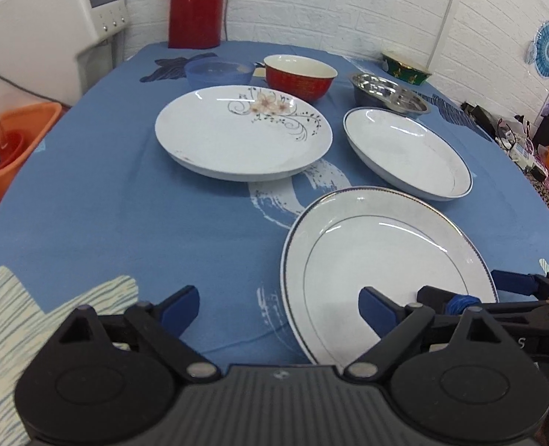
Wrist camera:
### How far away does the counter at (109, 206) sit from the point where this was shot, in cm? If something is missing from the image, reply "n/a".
20.8 centimeters, roughly.

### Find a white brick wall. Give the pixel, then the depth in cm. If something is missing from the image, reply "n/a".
(312, 10), 60.4 centimeters

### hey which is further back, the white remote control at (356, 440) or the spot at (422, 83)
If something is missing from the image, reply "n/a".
n/a

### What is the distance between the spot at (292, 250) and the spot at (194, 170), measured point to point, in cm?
I get 10.8 centimeters.

